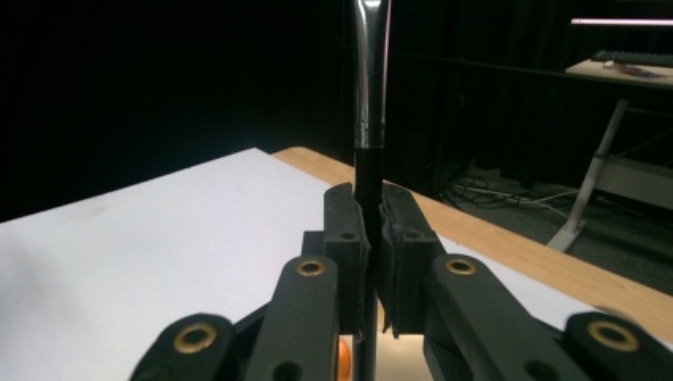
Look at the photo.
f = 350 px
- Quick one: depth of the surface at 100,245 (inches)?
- 14.8 inches
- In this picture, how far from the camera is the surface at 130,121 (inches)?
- 36.2 inches
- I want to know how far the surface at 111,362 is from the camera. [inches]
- 10.1 inches
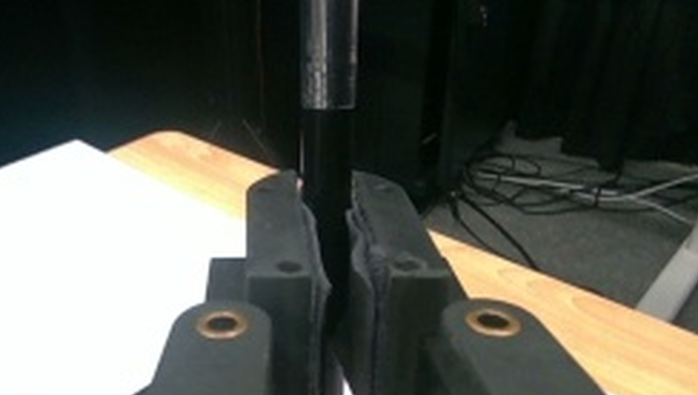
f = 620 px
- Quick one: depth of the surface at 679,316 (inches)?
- 56.5 inches
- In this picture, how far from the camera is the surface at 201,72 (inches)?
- 53.6 inches
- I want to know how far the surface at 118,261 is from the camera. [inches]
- 15.0 inches
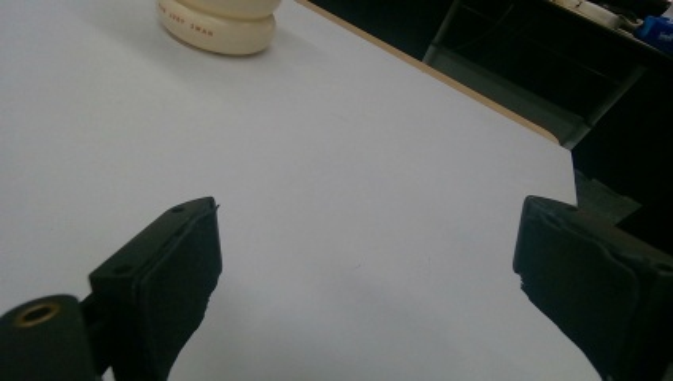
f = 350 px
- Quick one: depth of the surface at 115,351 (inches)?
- 2.4 inches
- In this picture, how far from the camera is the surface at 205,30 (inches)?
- 11.0 inches
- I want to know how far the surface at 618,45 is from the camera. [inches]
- 38.3 inches
